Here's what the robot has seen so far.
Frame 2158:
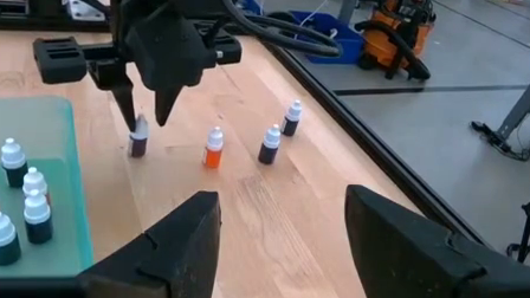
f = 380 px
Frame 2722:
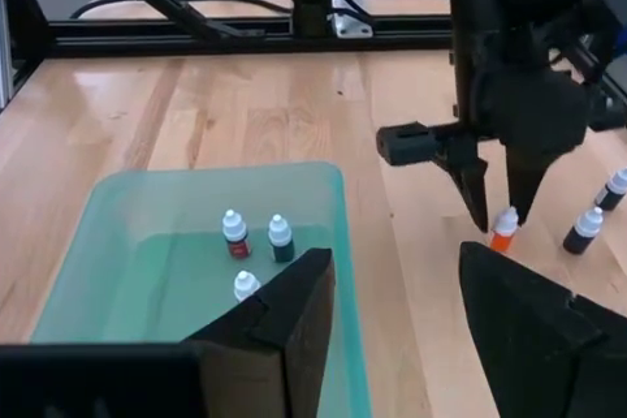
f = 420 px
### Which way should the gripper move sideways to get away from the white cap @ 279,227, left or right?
right

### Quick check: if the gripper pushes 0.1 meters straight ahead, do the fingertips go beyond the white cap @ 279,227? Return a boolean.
False

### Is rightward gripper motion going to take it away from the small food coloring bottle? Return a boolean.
True

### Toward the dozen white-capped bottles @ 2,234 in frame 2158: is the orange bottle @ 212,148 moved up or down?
down

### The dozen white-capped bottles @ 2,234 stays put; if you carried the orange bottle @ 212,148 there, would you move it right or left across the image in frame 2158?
left

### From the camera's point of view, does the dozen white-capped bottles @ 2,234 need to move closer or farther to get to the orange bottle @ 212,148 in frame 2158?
farther

